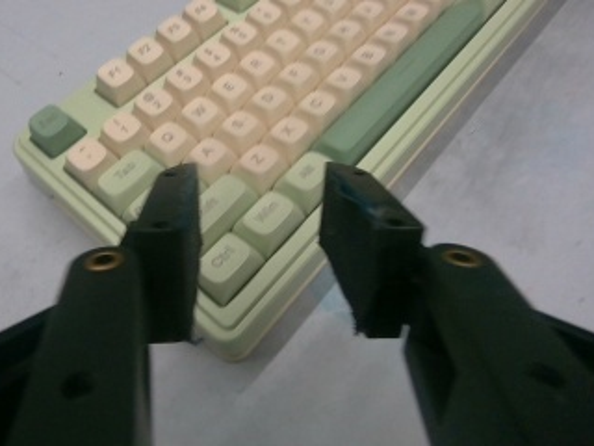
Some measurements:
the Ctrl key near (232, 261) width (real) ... 22 millimeters
